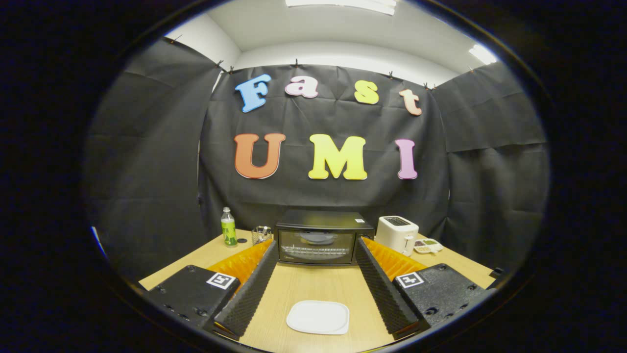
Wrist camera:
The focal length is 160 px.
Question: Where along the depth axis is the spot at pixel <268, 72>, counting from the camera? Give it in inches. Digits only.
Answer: 36.3

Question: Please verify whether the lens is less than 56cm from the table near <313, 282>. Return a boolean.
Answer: True

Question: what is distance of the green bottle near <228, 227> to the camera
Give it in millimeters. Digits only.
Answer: 577

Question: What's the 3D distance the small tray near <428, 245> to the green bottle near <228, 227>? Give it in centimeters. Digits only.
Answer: 90.7

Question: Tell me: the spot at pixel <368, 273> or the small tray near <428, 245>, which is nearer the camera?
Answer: spot at pixel <368, 273>

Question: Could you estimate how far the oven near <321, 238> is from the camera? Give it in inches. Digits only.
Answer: 19.0

